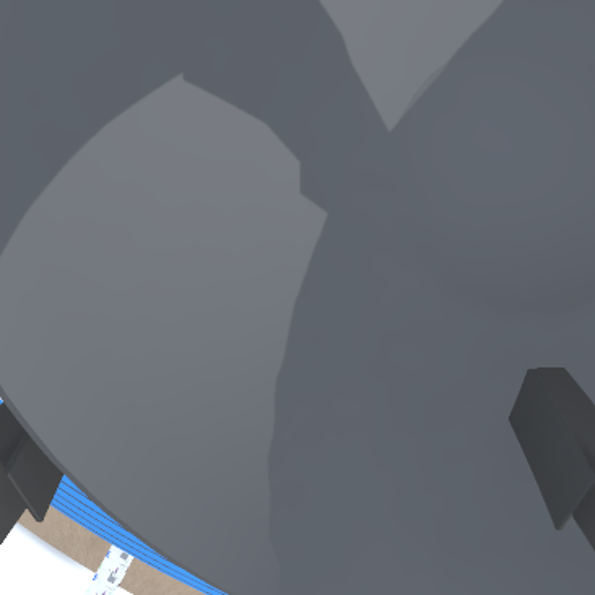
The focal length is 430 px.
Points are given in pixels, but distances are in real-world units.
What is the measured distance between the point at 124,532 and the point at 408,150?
0.33m

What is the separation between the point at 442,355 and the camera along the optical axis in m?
0.11

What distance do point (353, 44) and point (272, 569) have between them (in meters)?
0.11

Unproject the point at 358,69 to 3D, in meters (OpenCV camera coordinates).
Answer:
(0.012, -0.046, 0.078)

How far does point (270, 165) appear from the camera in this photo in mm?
85

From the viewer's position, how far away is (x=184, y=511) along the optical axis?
0.248 feet

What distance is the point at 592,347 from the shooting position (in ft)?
0.30

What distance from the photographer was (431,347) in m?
0.11

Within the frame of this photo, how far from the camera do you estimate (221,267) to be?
0.287 ft

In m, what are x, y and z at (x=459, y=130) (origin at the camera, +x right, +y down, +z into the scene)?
(0.034, -0.036, 0.082)

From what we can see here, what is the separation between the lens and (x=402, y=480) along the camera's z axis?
0.10 m

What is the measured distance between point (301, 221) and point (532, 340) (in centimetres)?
6.6

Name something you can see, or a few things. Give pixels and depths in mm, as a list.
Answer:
- bowl (347,225): 98 mm

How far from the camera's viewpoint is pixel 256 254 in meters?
0.09
